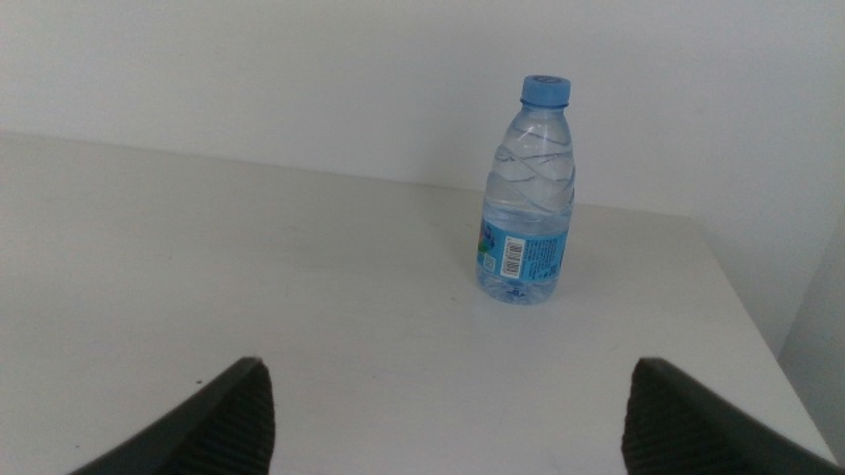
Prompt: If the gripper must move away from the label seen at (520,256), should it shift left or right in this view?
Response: Left

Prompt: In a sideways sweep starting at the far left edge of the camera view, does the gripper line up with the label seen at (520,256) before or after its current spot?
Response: After

